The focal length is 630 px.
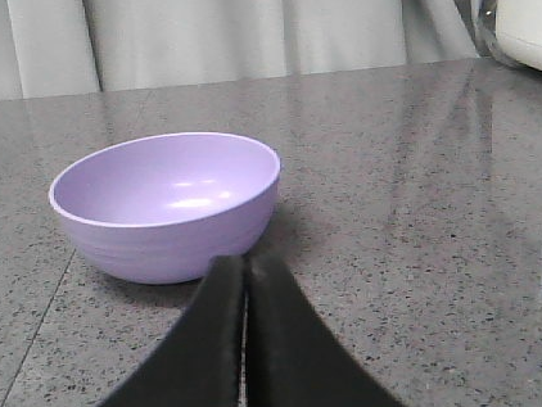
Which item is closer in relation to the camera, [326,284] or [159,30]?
[326,284]

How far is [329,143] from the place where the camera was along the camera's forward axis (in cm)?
55.5

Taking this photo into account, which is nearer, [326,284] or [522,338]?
[522,338]

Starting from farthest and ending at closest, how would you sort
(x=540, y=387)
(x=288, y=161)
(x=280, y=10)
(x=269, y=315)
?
(x=280, y=10)
(x=288, y=161)
(x=540, y=387)
(x=269, y=315)

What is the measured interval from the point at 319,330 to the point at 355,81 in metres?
0.665

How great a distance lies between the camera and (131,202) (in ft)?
1.363

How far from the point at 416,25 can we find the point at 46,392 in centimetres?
63.0

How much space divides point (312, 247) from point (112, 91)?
1.532 ft

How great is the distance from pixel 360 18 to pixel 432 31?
0.303ft

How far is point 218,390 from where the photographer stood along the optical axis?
0.250ft

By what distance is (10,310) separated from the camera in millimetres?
359

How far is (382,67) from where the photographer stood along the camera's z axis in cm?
77.4

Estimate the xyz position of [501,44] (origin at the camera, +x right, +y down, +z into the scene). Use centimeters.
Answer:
(25.4, -17.7, 70.8)

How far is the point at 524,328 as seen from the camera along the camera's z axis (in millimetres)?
317

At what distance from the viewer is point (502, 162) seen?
49.3 centimetres

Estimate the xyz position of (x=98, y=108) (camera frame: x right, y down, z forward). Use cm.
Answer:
(-19.4, -10.6, 70.6)

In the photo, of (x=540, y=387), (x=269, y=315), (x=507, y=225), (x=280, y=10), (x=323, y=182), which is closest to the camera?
(x=269, y=315)

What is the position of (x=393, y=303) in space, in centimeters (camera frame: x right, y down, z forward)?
(6.3, 5.1, 34.0)

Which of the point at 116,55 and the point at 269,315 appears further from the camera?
the point at 116,55

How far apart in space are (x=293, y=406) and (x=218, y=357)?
0.047 ft

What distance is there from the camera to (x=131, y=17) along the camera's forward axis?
0.754 m

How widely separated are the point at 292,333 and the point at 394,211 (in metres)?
0.352

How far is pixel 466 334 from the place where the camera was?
1.035 ft
